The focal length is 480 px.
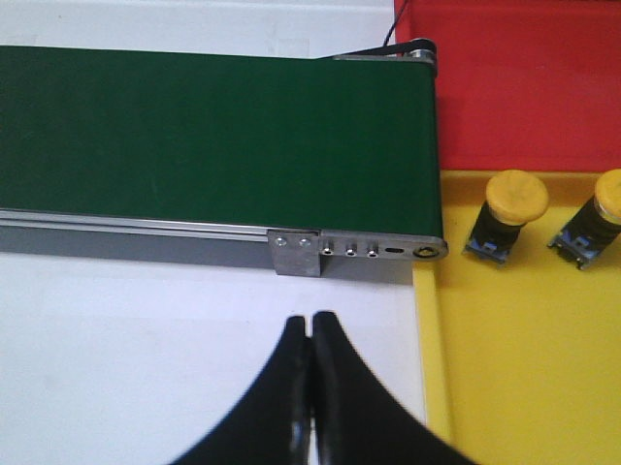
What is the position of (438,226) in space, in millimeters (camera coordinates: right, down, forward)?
(82, 3, 299)

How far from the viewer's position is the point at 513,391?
314 millimetres

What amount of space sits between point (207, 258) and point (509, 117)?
0.947 feet

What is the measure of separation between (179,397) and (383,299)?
0.514ft

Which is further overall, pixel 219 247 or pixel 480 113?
pixel 480 113

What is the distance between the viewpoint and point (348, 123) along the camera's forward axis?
1.112ft

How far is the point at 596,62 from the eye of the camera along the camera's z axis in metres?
0.454

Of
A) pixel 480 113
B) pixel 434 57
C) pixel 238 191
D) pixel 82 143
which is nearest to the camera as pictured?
pixel 238 191

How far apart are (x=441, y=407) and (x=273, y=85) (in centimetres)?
24.7

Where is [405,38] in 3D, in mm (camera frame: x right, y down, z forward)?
(88, -166, 434)

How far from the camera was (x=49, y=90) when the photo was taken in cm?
36.1

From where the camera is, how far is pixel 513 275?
0.354 m

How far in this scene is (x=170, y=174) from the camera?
32.2cm

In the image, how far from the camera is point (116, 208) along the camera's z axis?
0.311m

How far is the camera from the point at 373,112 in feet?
1.124

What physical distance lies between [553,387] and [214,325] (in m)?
0.231

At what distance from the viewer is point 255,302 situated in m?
0.352

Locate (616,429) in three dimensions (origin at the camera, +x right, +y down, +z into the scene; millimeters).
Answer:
(194, 131, 301)

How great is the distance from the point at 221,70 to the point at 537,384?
1.028 ft

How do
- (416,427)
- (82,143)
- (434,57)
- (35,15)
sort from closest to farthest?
(416,427), (82,143), (434,57), (35,15)

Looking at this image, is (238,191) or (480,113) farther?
(480,113)

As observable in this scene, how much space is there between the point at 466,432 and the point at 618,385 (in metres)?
0.106

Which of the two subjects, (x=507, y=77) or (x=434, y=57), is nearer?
(x=434, y=57)
